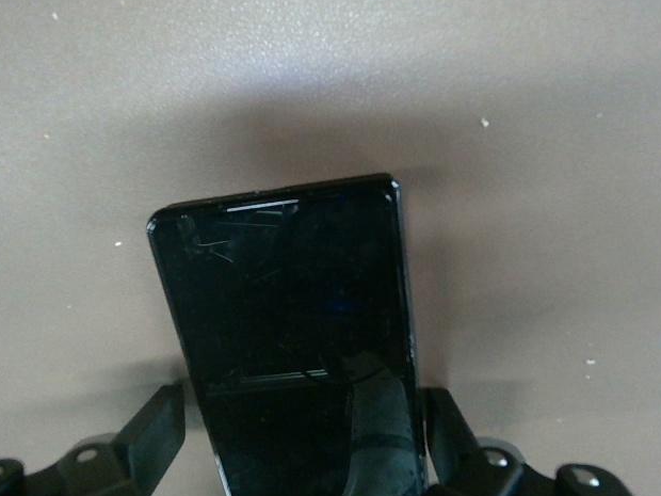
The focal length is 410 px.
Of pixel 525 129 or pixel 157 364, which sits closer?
pixel 525 129

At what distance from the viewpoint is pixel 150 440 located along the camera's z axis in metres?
0.12

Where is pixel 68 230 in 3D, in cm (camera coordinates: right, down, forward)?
(-8.0, -0.5, 12.6)

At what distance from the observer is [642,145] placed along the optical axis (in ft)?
0.36

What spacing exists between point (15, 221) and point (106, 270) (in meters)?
0.03

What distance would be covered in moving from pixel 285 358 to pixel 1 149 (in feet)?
0.33

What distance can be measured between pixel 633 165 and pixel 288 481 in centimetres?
14.2

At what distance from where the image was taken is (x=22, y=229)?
0.415 ft

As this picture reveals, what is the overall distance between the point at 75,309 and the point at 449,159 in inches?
5.00

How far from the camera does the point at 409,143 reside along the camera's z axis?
0.372 feet

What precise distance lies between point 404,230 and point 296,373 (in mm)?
53

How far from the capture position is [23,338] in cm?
14.0

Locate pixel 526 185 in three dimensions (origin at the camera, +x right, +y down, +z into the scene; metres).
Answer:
(0.056, -0.018, 0.116)

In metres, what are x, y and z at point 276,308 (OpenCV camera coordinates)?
(-0.015, 0.017, 0.116)

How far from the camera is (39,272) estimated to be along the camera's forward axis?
0.13 metres

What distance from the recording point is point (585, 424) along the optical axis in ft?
0.47

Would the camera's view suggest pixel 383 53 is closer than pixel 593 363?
Yes

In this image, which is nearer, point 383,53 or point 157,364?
point 383,53

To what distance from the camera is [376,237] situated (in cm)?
10.9

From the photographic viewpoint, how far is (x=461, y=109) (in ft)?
0.36

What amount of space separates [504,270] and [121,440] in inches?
4.79
